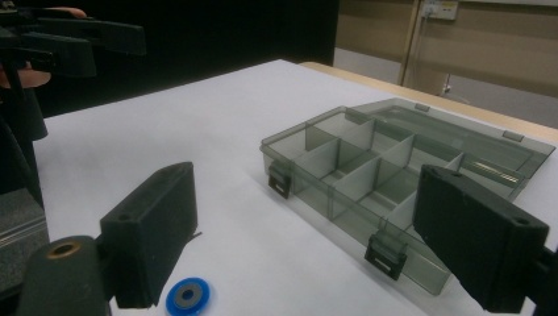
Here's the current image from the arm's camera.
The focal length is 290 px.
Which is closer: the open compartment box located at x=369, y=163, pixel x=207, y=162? The open compartment box located at x=369, y=163 is nearer the lens.
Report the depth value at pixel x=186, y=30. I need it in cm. About 84.8 cm from the camera.
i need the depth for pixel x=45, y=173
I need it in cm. Approximately 32.6 cm.
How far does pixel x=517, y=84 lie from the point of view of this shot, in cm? Maybe 124.3 cm.
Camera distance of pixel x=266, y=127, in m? The depth is 0.405 m.
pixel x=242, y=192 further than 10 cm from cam Yes.
